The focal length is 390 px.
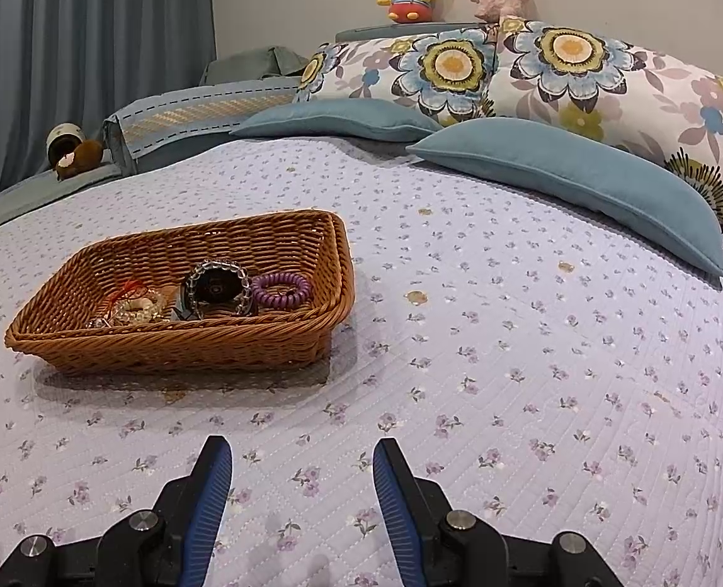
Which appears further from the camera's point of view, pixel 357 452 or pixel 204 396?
pixel 204 396

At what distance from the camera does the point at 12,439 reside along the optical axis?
0.606ft

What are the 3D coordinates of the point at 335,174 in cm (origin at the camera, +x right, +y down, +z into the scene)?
(-4.5, -23.7, 74.4)

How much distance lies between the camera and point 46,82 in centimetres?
138.4

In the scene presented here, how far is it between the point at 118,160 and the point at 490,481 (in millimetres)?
1564

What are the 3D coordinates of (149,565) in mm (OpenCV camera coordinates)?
(-40, 52, 53)

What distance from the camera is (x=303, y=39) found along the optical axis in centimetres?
153.5

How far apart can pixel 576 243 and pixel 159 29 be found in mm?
2469

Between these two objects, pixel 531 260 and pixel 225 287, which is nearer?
pixel 225 287

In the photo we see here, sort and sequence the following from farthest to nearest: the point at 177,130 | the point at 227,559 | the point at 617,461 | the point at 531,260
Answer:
1. the point at 177,130
2. the point at 531,260
3. the point at 617,461
4. the point at 227,559

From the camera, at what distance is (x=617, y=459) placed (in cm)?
19.5

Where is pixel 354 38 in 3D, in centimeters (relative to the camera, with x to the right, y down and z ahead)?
(1.2, -93.7, 119.2)

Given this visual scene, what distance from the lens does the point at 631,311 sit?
36.1 centimetres

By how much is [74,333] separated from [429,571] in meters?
0.265

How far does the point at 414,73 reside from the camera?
919 mm

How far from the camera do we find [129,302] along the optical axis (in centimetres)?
30.1

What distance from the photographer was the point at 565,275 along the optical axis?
0.419m

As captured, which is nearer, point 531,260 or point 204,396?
point 204,396

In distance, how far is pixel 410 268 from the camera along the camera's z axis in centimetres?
41.9

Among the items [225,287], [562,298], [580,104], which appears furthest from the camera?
[580,104]

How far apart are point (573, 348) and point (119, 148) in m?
1.497

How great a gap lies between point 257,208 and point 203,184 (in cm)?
23.6

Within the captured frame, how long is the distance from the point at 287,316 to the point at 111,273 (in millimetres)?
269
